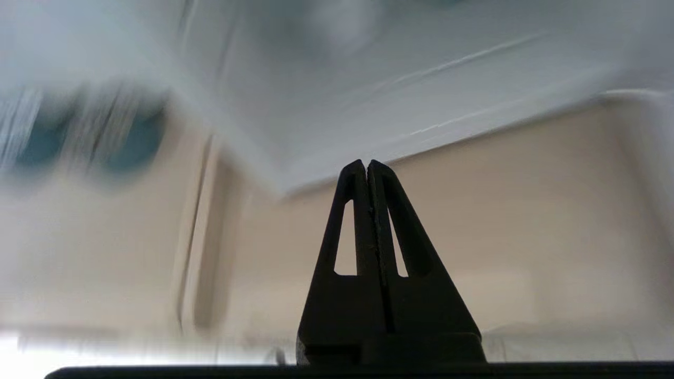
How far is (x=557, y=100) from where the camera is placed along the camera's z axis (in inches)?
11.16

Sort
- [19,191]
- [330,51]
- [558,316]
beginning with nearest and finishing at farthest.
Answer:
[558,316], [330,51], [19,191]

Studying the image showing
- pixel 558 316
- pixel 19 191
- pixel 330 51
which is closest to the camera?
pixel 558 316

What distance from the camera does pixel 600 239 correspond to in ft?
0.884

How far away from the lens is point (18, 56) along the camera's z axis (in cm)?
46.9

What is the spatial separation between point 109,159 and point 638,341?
1.810 ft

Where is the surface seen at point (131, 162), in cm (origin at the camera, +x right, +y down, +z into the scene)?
(-26.5, -3.6, 43.4)

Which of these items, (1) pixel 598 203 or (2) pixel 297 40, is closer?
(1) pixel 598 203

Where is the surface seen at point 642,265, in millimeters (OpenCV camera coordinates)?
(233, 56, 255)

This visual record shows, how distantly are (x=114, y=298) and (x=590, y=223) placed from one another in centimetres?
48.8

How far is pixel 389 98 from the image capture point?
1.053 feet

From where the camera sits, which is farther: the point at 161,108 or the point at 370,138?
the point at 161,108

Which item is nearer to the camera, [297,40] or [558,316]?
[558,316]

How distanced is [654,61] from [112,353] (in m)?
0.567

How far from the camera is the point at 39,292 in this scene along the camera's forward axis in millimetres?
429

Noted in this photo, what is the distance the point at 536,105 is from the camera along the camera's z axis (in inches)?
11.25

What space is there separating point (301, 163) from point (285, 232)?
0.081 metres

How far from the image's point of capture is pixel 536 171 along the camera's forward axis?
0.305m

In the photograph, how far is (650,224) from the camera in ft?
0.864

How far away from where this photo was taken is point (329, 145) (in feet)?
1.061

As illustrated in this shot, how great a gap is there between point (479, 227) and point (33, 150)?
602mm

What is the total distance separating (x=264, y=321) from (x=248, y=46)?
0.303 meters

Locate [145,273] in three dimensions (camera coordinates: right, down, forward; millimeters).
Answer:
(-222, 95, 390)
